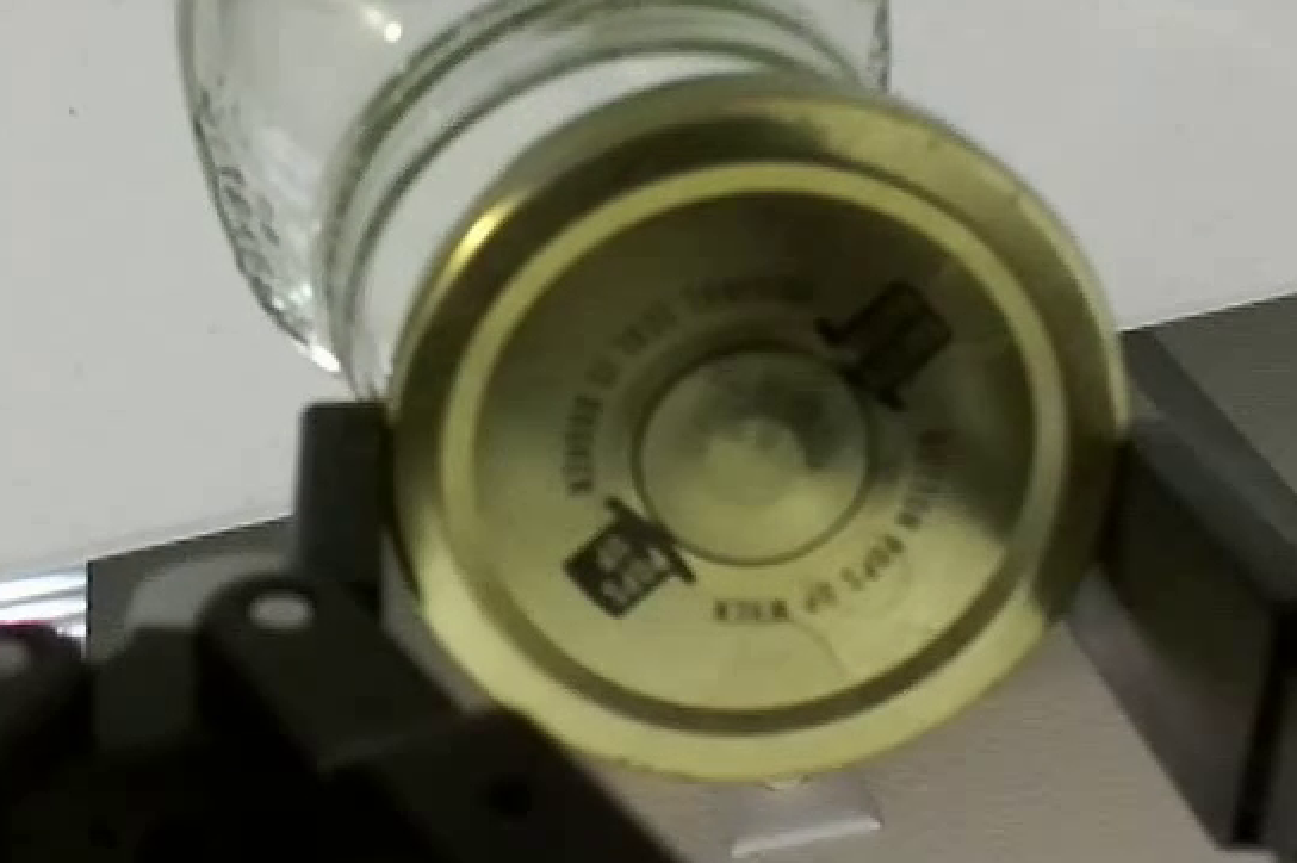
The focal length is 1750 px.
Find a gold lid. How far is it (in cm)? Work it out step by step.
Position in the image: (754, 394)
Endpoints: (404, 338), (1098, 519)
Span in pixels = √((1098 − 404)² + (519 − 338)²) = 717 px
Actual span ≈ 6.4 cm
Distance = focal length × actual span ÷ span in pixels = 1750 × 6.4 ÷ 717 = 15.6 cm
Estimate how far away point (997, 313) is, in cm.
15.2
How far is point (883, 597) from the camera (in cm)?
15.6
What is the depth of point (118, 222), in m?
0.361
